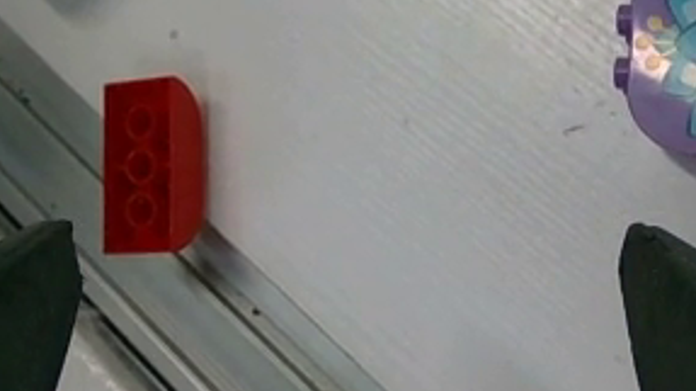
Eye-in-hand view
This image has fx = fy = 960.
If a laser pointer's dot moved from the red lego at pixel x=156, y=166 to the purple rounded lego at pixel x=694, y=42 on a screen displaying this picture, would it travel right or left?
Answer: Right
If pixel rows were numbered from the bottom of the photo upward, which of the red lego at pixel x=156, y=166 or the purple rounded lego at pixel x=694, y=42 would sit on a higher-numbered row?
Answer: The purple rounded lego
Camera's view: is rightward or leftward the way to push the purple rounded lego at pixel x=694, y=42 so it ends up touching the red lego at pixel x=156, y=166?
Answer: Leftward
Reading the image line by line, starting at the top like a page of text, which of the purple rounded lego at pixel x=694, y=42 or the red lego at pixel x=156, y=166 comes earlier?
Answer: The purple rounded lego
